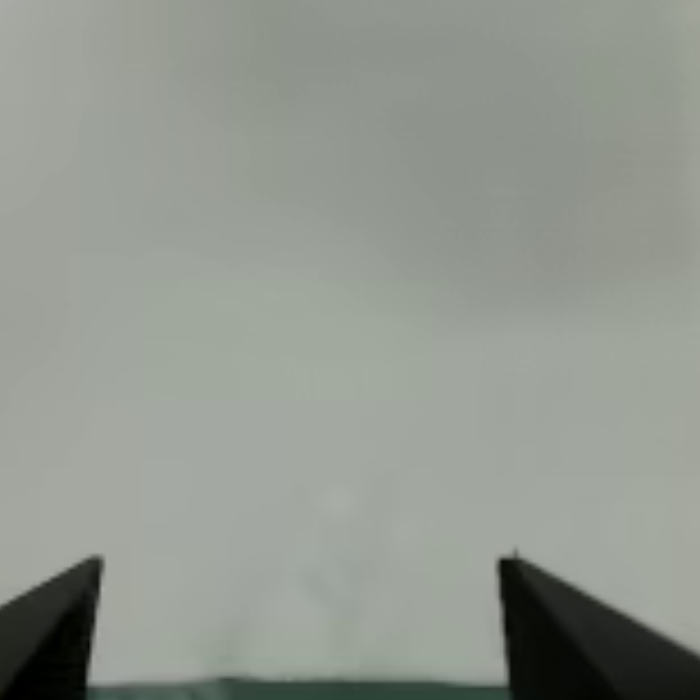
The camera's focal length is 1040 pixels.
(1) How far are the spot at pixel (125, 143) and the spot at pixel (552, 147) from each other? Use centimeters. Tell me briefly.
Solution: roughly 14 centimeters
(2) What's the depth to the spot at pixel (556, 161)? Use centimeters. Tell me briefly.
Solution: It's 24 centimeters away.
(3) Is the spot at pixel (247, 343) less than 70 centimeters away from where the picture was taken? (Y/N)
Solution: Y
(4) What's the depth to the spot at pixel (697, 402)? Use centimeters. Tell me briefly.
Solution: The depth is 23 centimeters.
